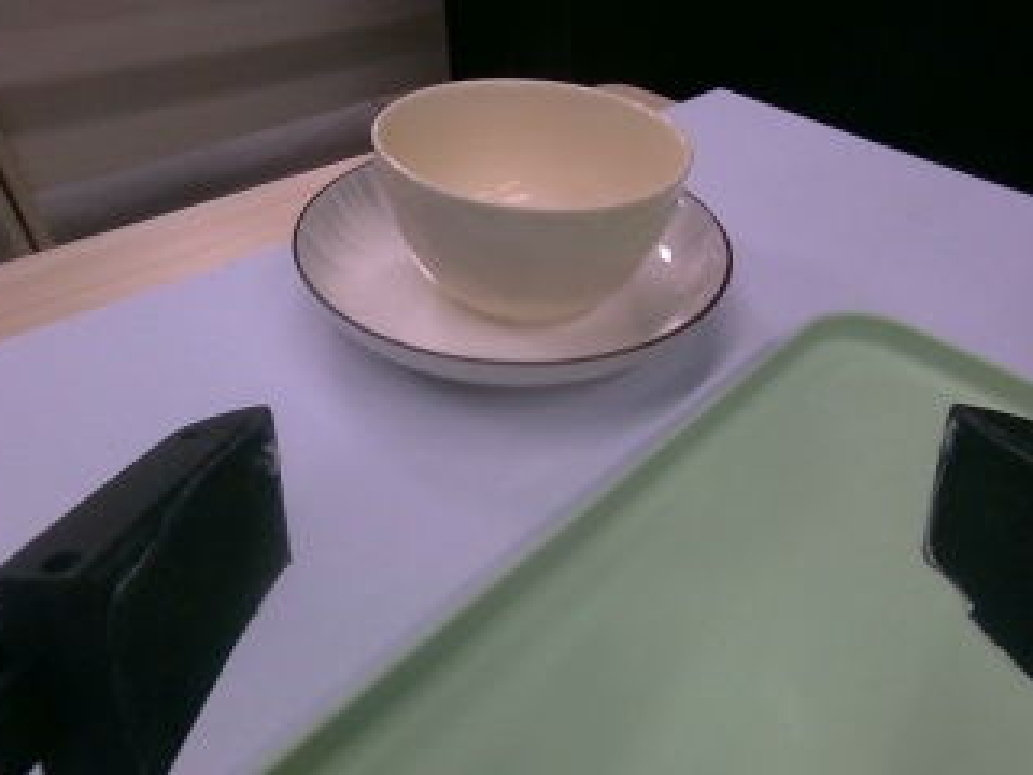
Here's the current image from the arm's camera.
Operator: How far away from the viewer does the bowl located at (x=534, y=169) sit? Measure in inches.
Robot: approx. 12.8 inches
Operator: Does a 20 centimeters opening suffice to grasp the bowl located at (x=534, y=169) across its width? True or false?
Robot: true
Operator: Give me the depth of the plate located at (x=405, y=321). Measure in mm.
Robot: approx. 286 millimeters
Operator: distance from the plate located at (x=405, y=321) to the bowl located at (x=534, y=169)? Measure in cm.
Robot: approx. 9.8 centimeters
